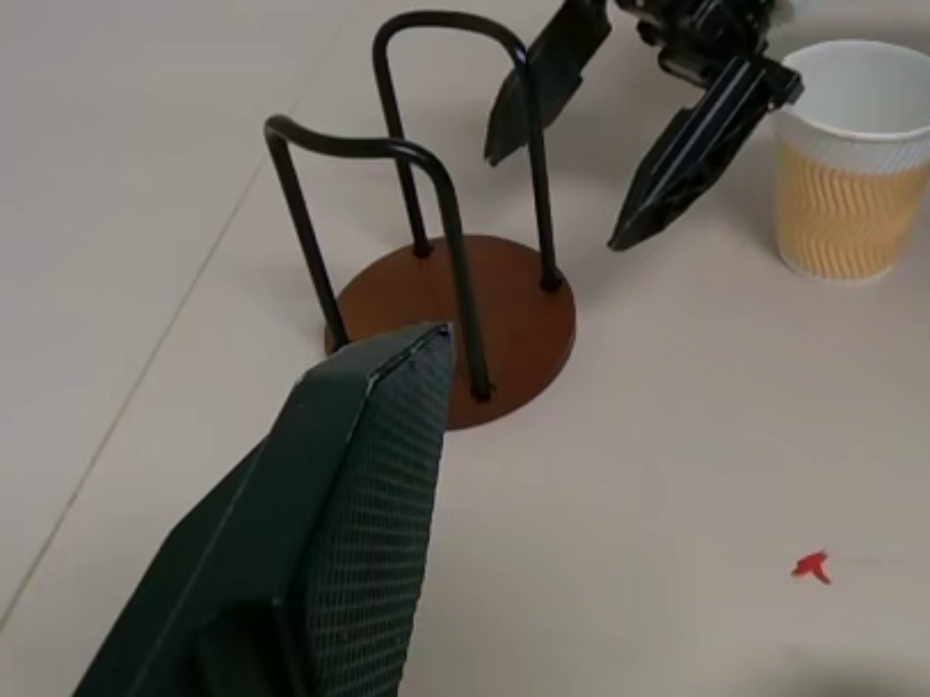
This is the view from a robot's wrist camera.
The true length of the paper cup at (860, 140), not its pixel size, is 100 millimeters.
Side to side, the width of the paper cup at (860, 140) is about 59 millimeters.
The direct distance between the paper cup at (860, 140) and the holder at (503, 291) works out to 160 millimeters.
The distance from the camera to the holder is 389 millimeters.
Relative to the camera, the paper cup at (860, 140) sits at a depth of 324 millimeters.
